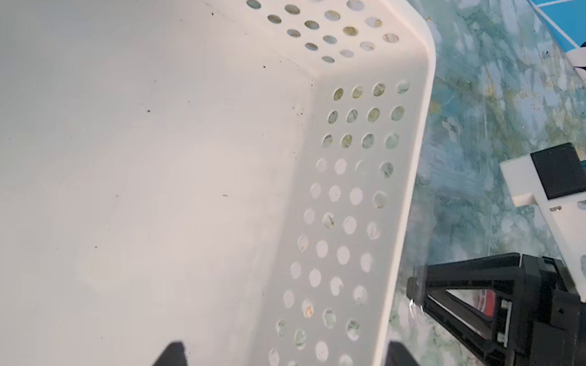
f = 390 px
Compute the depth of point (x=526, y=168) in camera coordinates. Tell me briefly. Somewhere near 10.7 inches.
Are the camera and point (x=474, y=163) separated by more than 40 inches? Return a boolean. False
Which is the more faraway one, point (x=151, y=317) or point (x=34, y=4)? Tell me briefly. Point (x=151, y=317) is the more distant one.
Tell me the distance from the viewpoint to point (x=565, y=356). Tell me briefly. Approximately 9.6 inches.
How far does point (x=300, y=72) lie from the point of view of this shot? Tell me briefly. Its depth is about 10.3 inches.
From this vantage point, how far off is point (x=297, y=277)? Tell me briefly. The camera is 9.3 inches from point (x=297, y=277).
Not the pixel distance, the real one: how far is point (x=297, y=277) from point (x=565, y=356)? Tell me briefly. Close to 6.4 inches.
